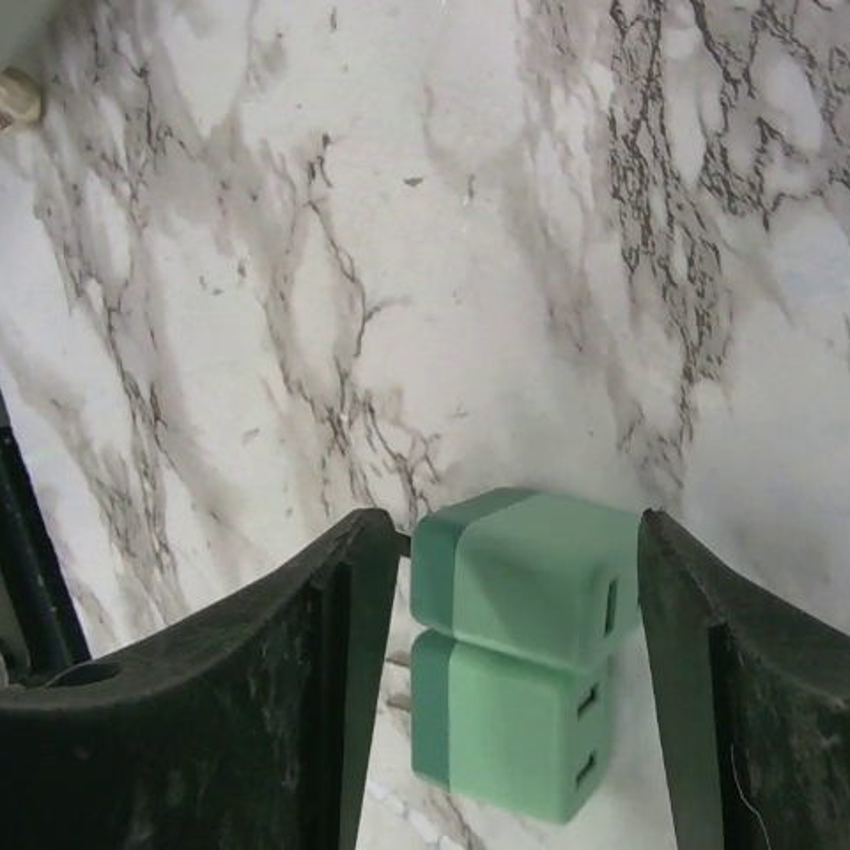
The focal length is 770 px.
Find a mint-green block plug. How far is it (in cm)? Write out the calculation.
Pixel: (507, 712)
Endpoints: (411, 710), (607, 748)
Size in pixels = sqrt((607 - 411)**2 + (748 - 710)**2) = 200 px
Physical size ~ 5.0 cm
Distance = focal length * physical size / size in pixels = 770 * 5.0 / 200 = 19.2 cm
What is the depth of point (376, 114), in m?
0.215
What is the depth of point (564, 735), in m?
0.178
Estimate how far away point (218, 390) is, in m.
0.262
